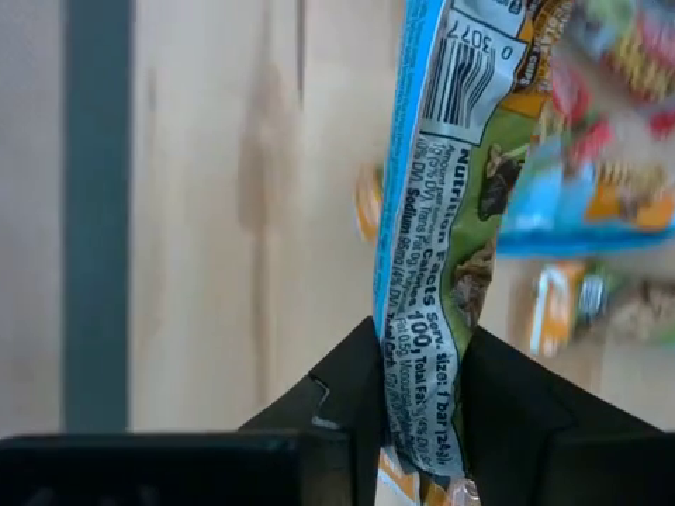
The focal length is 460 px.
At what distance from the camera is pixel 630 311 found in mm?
159

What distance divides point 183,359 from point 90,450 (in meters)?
0.155

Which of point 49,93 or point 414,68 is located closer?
point 414,68

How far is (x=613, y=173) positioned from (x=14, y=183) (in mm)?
219

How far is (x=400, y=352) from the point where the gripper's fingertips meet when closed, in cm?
2.8

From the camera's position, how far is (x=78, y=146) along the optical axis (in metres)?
0.178

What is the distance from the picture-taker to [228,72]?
0.577ft

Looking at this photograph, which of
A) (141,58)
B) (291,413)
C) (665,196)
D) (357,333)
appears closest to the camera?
(291,413)

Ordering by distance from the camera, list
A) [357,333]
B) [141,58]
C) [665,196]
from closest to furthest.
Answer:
[357,333], [665,196], [141,58]

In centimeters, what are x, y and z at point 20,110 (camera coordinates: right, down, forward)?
(-11.6, -5.2, 17.7)

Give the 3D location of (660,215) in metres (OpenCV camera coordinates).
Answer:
(0.116, -0.014, 0.154)

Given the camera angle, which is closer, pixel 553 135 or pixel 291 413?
pixel 291 413

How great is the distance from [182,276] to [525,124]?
0.141 metres

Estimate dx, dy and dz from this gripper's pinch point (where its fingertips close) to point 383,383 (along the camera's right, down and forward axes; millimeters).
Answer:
(-11, 3, -26)

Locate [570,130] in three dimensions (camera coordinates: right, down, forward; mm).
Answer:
(88, -46, 165)

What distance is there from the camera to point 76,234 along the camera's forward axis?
0.180 metres

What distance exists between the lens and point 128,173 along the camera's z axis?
7.02 inches

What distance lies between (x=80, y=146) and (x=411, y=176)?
0.151 meters

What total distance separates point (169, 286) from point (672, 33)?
21.0 cm

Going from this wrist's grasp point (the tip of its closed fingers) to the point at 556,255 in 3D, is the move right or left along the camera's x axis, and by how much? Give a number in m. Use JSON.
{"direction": "right", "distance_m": 0.065}

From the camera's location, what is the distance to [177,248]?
180 mm

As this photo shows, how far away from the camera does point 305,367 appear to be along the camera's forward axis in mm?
184

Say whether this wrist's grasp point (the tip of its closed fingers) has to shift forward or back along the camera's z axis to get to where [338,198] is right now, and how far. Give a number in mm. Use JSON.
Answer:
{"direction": "forward", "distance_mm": 71}

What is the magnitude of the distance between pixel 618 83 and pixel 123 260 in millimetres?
203

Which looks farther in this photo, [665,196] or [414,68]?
[665,196]

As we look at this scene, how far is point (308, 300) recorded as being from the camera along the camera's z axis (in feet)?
0.596

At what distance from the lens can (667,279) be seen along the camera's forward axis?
0.588 ft
